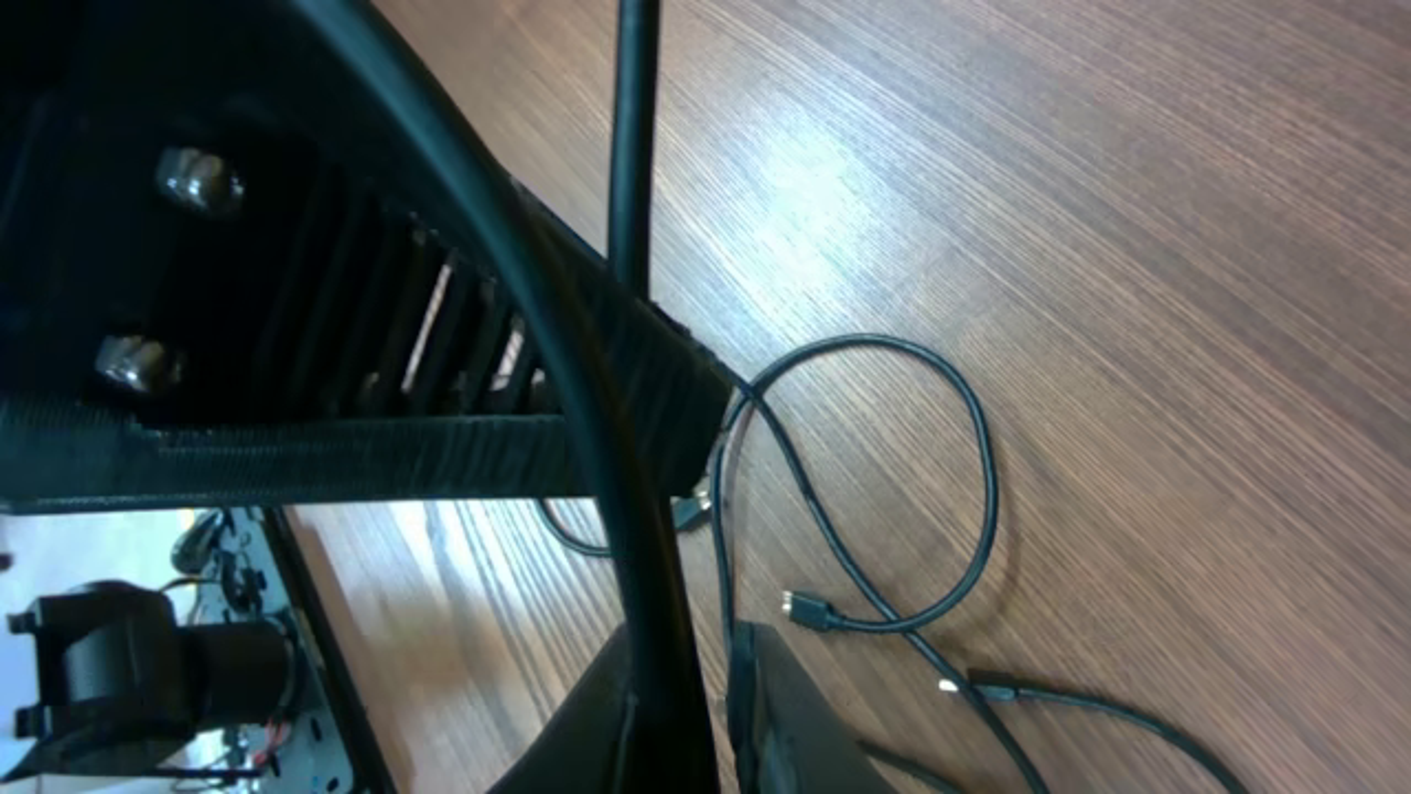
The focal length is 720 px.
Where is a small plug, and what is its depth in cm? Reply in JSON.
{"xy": [810, 614], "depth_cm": 34.8}
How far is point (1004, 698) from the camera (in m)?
0.314
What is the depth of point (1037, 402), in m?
0.336
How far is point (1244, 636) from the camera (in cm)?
28.6
